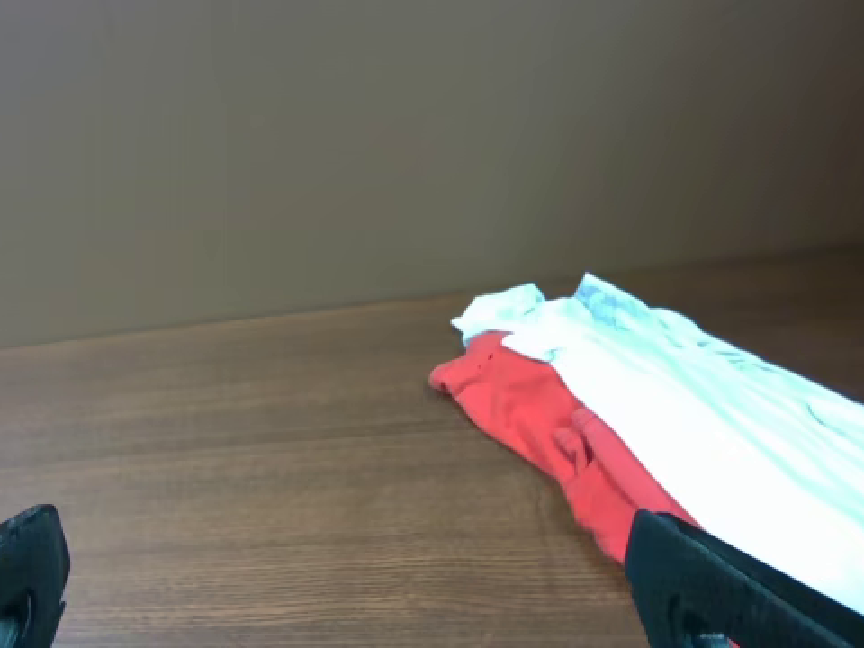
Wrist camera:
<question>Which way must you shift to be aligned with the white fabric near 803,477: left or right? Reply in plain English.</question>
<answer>Right for the white fabric near 803,477.</answer>
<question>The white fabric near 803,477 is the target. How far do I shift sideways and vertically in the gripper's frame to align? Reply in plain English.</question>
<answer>You'd move 21.8 cm right and 11.8 cm down.</answer>
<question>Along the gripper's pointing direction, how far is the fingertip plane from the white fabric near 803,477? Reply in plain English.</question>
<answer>About 15.8 cm, forward only.</answer>
